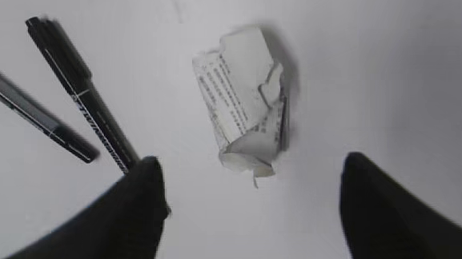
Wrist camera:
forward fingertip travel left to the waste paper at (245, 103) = 10.2 centimeters
